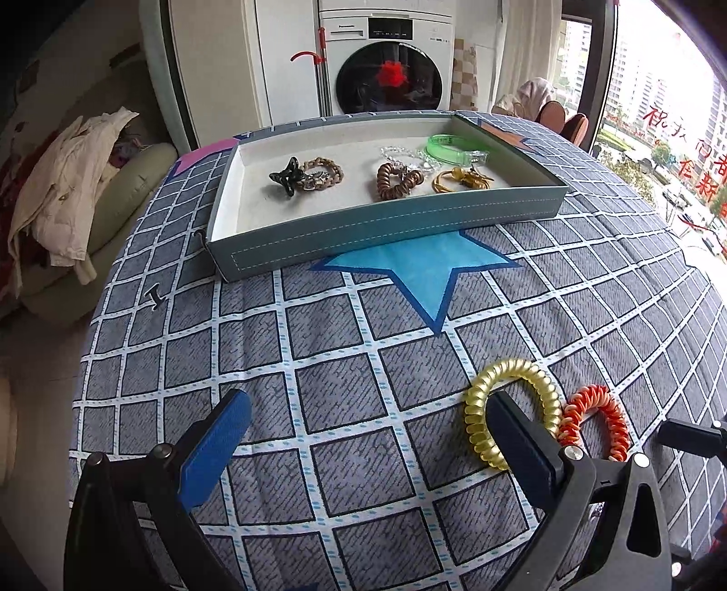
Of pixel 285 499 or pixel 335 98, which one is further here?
pixel 335 98

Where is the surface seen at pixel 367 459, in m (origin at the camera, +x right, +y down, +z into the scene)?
(0.000, 0.063, 0.108)

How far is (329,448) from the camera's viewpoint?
0.111 meters

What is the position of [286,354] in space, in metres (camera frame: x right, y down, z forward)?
(-0.042, 0.022, 0.140)

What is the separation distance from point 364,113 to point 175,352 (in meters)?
0.455

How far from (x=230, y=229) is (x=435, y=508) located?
0.724ft

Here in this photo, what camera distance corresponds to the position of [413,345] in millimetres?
141

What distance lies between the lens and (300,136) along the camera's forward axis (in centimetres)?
28.0

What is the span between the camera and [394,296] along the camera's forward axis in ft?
0.525

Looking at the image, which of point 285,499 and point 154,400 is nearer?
point 285,499

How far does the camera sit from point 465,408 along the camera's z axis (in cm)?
11.7

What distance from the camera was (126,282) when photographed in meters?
0.183

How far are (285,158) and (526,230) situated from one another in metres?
0.268

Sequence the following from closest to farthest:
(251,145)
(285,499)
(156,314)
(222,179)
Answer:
(285,499)
(156,314)
(222,179)
(251,145)

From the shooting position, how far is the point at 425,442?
112mm

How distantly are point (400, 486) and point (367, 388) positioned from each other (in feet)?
0.158

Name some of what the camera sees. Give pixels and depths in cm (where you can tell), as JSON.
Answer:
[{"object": "grey-blue tray", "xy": [390, 227], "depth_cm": 17.4}, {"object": "washing machine", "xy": [390, 68]}, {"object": "orange-and-white coil bracelet", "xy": [595, 420]}, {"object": "yellow coil hair tie", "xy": [476, 415]}, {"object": "blue star", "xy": [418, 272], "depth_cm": 17.0}]

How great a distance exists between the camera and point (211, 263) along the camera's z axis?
0.182 m
